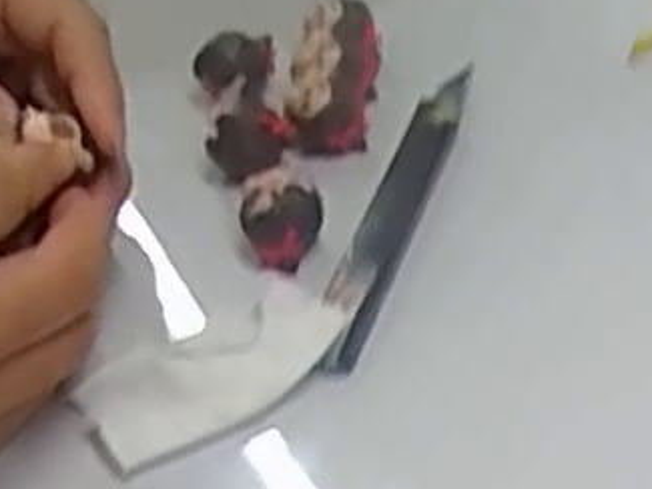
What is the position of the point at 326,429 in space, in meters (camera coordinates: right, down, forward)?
(0.000, 0.049, 0.384)

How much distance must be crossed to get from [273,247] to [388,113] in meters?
0.079

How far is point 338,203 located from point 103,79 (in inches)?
3.12

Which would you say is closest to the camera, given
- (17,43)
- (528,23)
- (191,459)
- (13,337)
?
(13,337)

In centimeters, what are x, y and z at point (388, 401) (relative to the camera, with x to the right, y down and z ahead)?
(1.7, 4.3, 39.2)

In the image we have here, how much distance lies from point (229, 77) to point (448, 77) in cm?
7.4

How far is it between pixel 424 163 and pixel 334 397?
0.319ft

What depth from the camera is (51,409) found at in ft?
1.248

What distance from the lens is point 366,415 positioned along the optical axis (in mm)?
390

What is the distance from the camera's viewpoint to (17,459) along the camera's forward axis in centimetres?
38.3

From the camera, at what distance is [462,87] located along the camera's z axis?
483 mm

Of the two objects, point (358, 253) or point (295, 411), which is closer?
point (295, 411)

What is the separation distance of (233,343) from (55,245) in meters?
0.055

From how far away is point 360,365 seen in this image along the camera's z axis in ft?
1.289

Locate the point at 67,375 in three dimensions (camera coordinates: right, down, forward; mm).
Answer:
(-67, 34, 377)

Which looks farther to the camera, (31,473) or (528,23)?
(528,23)

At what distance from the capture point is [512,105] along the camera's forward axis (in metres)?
0.475

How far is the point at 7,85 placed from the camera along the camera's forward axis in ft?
1.393

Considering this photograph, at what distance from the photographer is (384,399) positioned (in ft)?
1.288

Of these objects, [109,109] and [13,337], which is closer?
[13,337]

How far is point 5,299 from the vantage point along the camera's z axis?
34.0 cm

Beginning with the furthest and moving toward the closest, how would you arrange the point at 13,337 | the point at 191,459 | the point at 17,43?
the point at 17,43, the point at 191,459, the point at 13,337

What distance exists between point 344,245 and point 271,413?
2.60 inches
